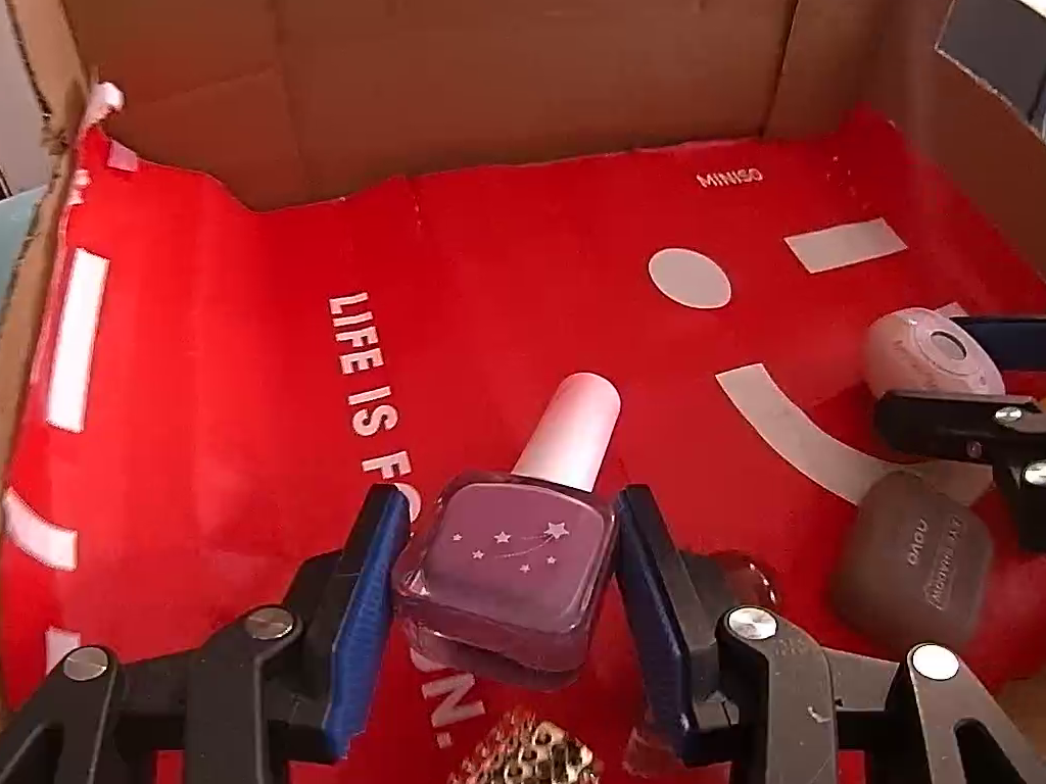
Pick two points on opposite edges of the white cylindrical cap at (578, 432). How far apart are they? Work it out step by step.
Physical size ≈ 1.5 cm
Edge pixels: (540, 418), (609, 443)
Size in the image = sqrt((609 - 540)^2 + (443 - 418)^2) = 73 px
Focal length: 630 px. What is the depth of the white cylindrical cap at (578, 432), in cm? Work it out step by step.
Depth = focal length * physical size / size in the image = 630 * 1.5 / 73 = 12.9 cm
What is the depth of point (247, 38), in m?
0.177
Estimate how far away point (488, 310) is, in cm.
20.2
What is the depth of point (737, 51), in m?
0.236
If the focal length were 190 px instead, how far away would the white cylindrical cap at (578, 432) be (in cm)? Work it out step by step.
Depth = focal length * physical size / size in the image = 190 * 1.5 / 73 = 3.9 cm
